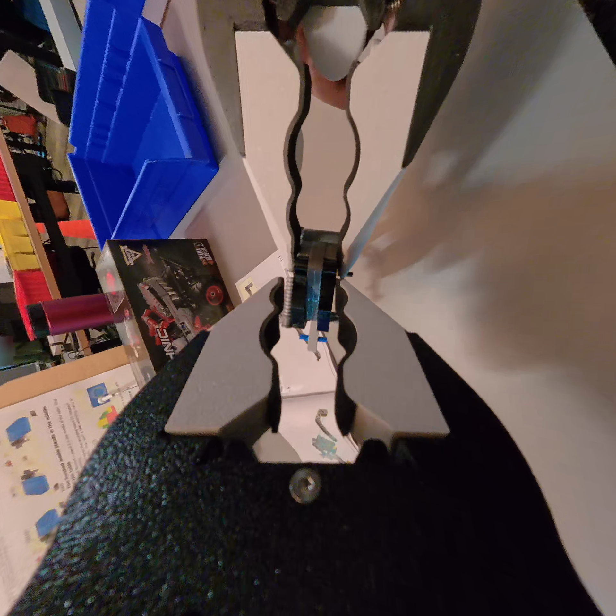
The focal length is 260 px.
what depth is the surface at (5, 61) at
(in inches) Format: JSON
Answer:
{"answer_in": 80.9}
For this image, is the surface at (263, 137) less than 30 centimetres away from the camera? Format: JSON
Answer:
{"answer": true}
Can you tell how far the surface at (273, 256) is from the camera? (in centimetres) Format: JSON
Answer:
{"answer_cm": 34.4}
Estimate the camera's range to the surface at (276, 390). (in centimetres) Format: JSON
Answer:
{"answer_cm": 7.3}
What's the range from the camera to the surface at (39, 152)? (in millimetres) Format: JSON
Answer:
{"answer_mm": 3805}
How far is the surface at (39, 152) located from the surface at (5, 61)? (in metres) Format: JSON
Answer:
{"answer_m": 2.362}
